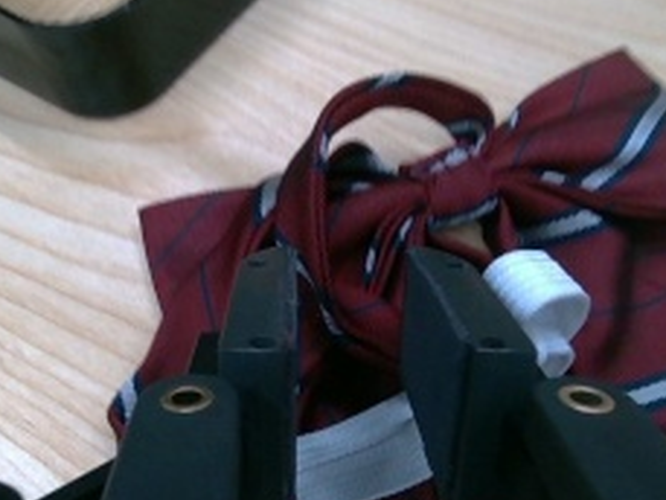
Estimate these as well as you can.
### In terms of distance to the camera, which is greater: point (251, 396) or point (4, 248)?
point (4, 248)

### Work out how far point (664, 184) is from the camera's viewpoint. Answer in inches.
about 5.5 inches

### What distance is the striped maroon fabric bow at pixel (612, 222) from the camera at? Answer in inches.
about 5.4 inches

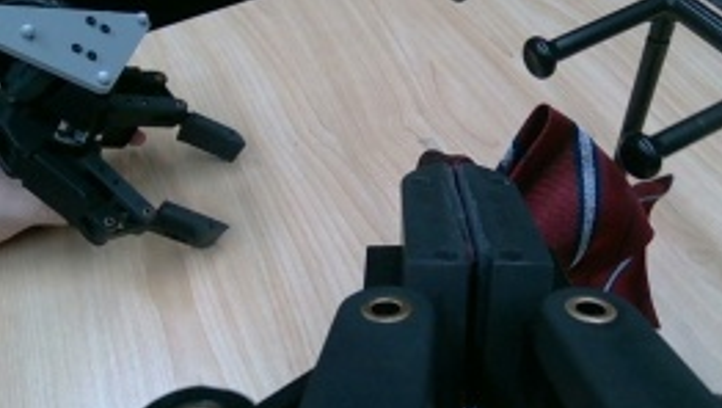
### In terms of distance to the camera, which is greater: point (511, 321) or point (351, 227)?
point (351, 227)

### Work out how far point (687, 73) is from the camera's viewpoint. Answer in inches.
about 16.4 inches

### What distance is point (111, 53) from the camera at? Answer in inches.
about 11.7 inches

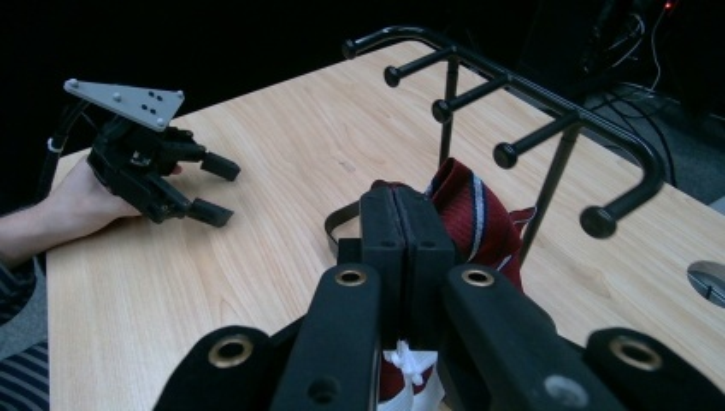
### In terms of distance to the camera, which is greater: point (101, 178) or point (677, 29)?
point (677, 29)

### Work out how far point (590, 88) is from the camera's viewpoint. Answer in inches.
about 58.0 inches

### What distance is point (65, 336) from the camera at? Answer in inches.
about 12.4 inches

